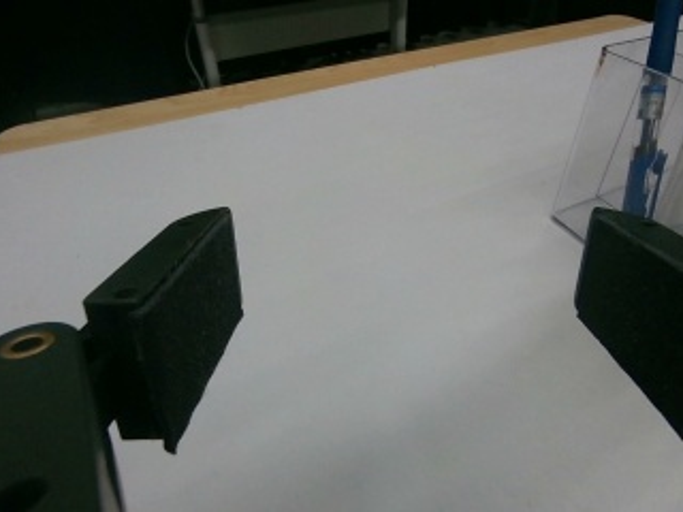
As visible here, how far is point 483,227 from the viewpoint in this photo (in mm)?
280

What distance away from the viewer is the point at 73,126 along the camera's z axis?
44.2cm

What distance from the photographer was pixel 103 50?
1.788 m

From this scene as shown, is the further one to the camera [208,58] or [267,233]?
[208,58]

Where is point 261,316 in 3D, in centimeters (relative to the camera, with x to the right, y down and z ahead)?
(-4.0, 3.1, 23.6)

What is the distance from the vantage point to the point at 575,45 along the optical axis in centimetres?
50.4

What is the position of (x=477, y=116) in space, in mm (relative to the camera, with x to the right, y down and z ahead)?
(116, -119, 387)

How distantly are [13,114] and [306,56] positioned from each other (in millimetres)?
1208

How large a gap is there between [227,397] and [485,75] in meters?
0.392

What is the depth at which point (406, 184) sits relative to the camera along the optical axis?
317mm

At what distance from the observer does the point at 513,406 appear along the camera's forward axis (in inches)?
7.55

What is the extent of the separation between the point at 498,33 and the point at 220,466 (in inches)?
112.60

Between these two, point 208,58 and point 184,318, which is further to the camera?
point 208,58

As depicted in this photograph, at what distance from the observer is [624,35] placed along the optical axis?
528 mm

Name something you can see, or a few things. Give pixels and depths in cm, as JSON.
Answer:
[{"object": "blue pen", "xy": [647, 150], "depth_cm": 20.7}]

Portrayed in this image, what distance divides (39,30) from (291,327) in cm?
199.9

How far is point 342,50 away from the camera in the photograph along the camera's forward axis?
226.4cm

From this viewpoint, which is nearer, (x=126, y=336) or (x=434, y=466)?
(x=126, y=336)
